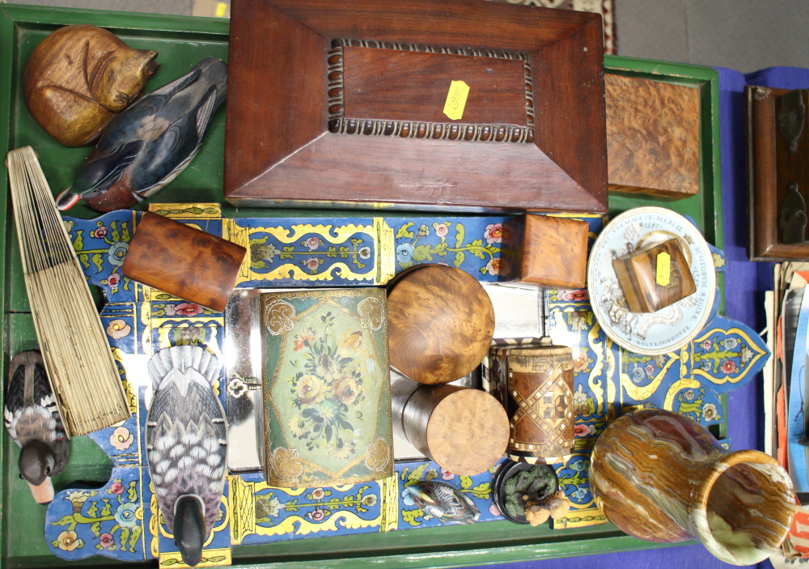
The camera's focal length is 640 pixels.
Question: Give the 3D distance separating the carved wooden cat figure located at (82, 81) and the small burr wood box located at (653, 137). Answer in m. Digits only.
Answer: 0.431

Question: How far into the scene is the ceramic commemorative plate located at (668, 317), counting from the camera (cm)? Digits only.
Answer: 51.7

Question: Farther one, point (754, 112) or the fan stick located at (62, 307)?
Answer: point (754, 112)

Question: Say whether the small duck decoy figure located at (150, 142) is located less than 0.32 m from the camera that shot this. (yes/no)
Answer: no

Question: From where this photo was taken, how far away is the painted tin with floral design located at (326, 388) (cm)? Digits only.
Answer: 41.3

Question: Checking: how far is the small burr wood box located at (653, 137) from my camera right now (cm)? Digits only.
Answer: 52.1

